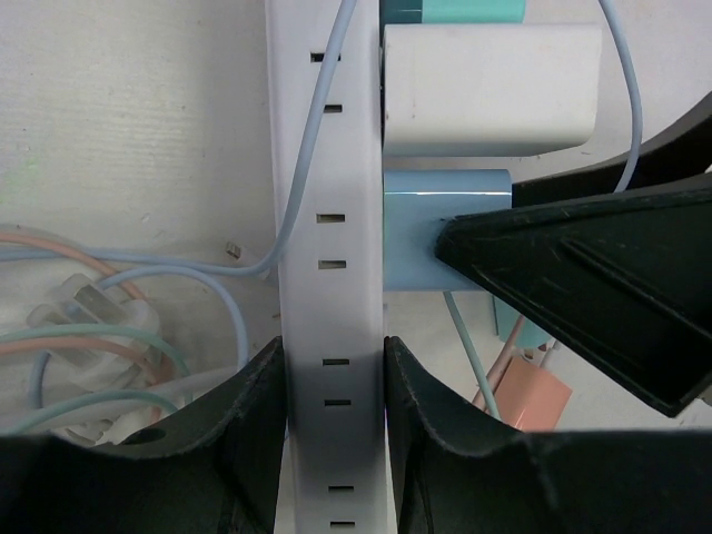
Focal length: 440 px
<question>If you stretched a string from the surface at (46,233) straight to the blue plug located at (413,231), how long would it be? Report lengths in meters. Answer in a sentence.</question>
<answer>Measured in 3D, the distance from the surface at (46,233) to the blue plug located at (413,231) is 0.124 meters.</answer>
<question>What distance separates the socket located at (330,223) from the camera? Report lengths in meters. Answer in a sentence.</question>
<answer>From where the picture was taken, the socket located at (330,223) is about 0.120 meters away.</answer>
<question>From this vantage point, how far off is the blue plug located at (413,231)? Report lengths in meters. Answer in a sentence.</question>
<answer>From the lens, the blue plug located at (413,231) is about 0.129 meters away.</answer>
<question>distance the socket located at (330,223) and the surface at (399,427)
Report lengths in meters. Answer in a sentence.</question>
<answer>The vector from the socket located at (330,223) to the surface at (399,427) has a length of 0.056 meters.</answer>
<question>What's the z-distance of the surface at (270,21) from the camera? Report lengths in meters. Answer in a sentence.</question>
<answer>The distance between the lens and the surface at (270,21) is 0.111 meters.</answer>
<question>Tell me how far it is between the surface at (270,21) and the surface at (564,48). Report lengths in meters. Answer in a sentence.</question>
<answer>The straight-line distance between the surface at (270,21) and the surface at (564,48) is 0.075 meters.</answer>
